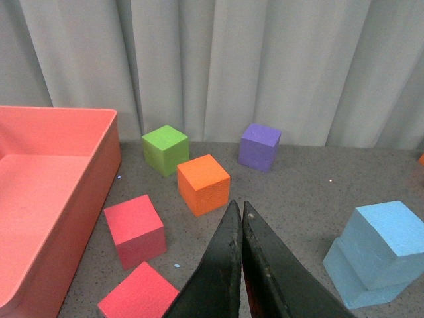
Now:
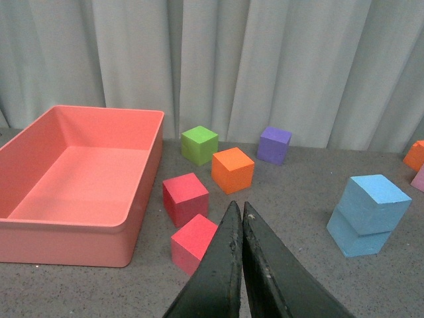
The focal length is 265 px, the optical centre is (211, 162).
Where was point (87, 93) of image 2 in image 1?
[25, 87]
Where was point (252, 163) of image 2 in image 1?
[227, 176]
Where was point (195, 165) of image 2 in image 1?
[160, 176]
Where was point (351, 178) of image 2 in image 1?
[357, 209]
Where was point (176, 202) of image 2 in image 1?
[117, 243]
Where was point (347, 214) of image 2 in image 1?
[350, 257]
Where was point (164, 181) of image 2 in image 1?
[106, 209]
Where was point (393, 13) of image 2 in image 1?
out of view
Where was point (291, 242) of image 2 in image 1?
hidden
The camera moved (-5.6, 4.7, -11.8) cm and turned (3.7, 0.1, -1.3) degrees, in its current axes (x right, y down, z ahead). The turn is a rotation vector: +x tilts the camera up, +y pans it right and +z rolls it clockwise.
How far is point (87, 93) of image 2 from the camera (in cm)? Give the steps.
Same point in image 1: (25, 87)
Lens distortion: small
Without the rotation = (25, 87) rotated by (-3.7, -0.1, 1.3) degrees = (29, 101)
Parallax in x = 29 − 87 = -58 px
Pixels from centre = 29 − 211 = -182 px
Depth = (focal length × move right − pixels from centre × move ahead) / parallax = (265 × (-5.6) − (-182) × (-11.8)) / (-58) = (-1484 − 2147.6) / (-58) = -3631.6 / (-58) = 62.6 cm
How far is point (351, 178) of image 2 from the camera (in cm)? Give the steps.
Same point in image 1: (357, 209)
Lens distortion: small
Without the rotation = (357, 209) rotated by (-3.7, -0.1, 1.3) degrees = (357, 230)
Parallax in y = 230 − 178 = 52 px
Pixels from centre = 230 − 162 = 68 px
Depth = (focal length × move down − pixels from centre × move ahead) / parallax = (265 × 4.7 − 68 × (-11.8)) / 52 = (1245.5 − (-802.4)) / 52 = 2047.9 / 52 = 39.4 cm
